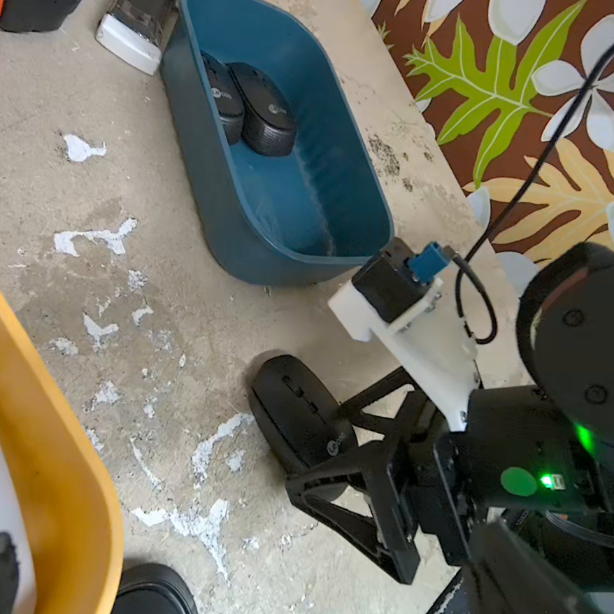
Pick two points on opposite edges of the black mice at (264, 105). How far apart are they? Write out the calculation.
Actual size ≈ 8.2 cm
Edge pixels: (258, 70), (273, 156)
Size in pixels = √((273 - 258)² + (156 - 70)²) = 87 px
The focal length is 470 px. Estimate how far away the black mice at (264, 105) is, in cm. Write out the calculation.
Distance = focal length × actual size / size in pixels = 470 × 8.2 / 87 = 44.3 cm
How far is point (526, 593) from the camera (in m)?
0.082
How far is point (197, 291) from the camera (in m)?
0.340
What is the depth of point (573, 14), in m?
0.609
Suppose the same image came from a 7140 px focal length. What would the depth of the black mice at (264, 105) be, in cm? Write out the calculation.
Distance = focal length × actual size / size in pixels = 7140 × 8.2 / 87 = 673.0 cm
